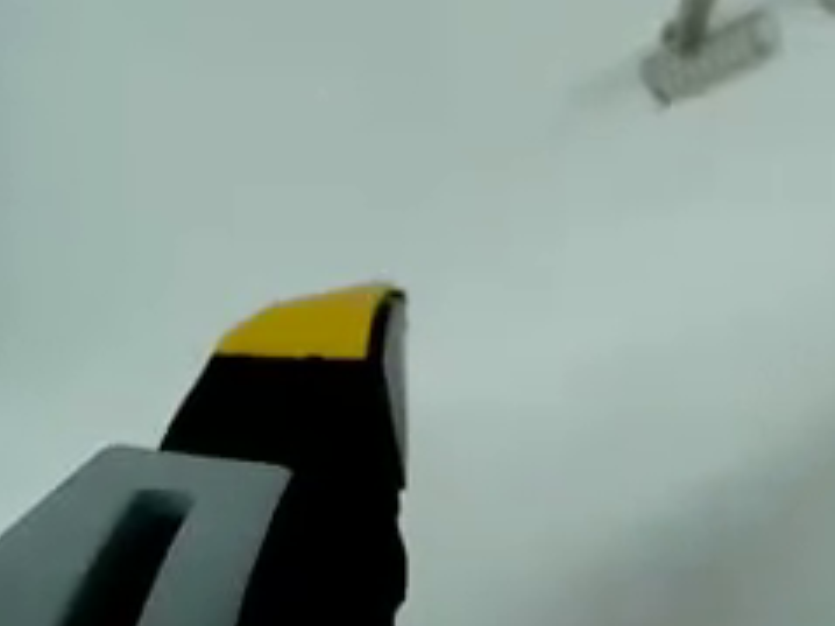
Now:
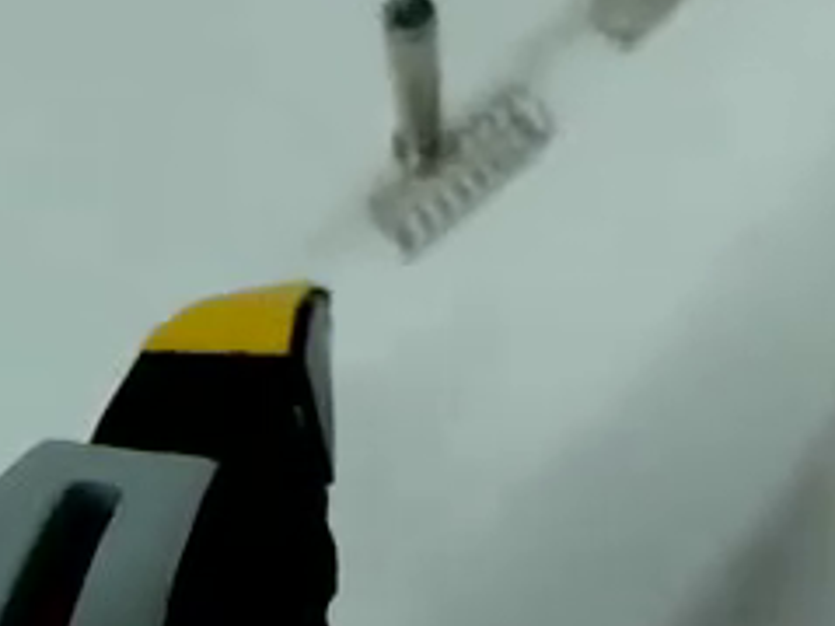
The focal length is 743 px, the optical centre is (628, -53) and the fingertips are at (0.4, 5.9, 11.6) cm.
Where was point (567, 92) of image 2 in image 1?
[789, 32]
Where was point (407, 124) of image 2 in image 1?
[680, 17]
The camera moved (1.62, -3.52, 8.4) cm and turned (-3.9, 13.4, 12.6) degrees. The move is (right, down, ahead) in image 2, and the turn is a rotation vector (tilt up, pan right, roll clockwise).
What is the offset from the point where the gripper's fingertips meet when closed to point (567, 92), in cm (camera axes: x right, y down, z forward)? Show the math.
In image 1: (789, 32)
Lens distortion: small
Without the rotation = (789, 32) rotated by (3.9, -13.4, -12.6) degrees = (622, -37)
Disparity in y = -37 - 92 = -129 px
Pixels from centre = -37 - (-53) = 16 px
Depth = (focal length × move down - pixels from centre × move ahead) / disparity = (743 × (-3.52) - 16 × 8.4) / (-129) = (-2615.36 - 134.4) / (-129) = -2749.76 / (-129) = 21.3 cm
Right of the camera = (x - centre x) × depth / focal length = (567 - 628) × 21.3 / 743 = -1.7 cm
Down from the camera = (y - centre y) × depth / focal length = (92 - (-53)) × 21.3 / 743 = 4.2 cm
Offset = (right, down, depth) - fingertips = (-1.7, 4.2, 21.3) - (0.4, 5.9, 11.6) = (-2.1, -1.7, 9.7) cm
Would closing now pinch that exact spot? no
